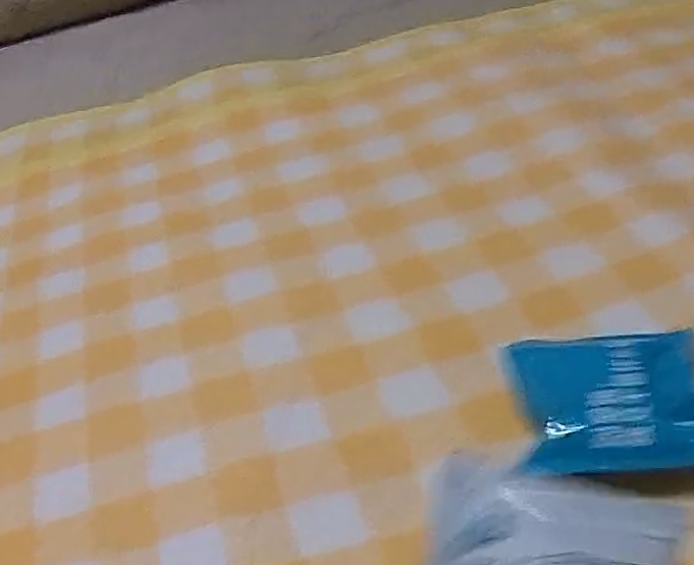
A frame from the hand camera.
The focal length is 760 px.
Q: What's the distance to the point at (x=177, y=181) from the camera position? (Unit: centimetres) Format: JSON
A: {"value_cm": 36.8}
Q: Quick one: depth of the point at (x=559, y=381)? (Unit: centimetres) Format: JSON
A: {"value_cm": 21.9}
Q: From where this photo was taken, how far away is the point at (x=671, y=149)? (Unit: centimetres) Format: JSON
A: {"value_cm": 32.4}
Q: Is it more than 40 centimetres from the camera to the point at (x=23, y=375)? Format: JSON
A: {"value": false}
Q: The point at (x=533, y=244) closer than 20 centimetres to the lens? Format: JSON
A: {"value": false}
